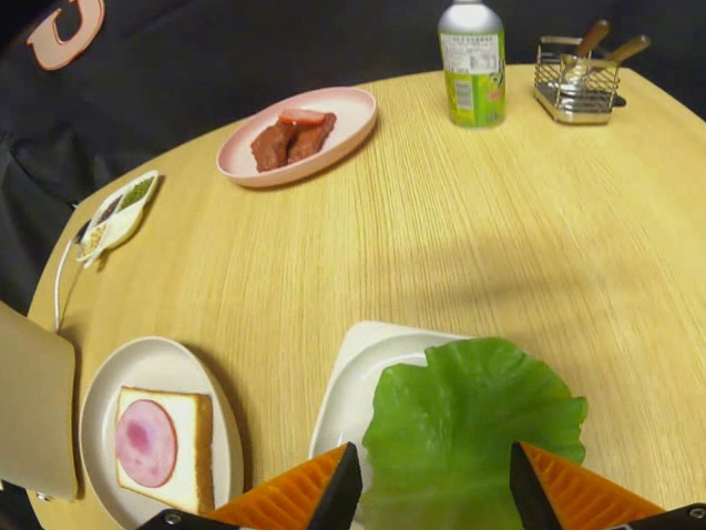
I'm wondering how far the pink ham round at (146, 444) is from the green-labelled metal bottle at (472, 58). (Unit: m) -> Looks like 0.469 m.
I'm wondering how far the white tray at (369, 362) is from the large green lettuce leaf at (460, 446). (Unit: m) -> Looks like 0.105 m.
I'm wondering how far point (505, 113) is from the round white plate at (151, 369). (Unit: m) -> Looks like 0.486 m.
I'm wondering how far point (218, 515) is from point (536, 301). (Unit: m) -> Looks like 0.229 m.
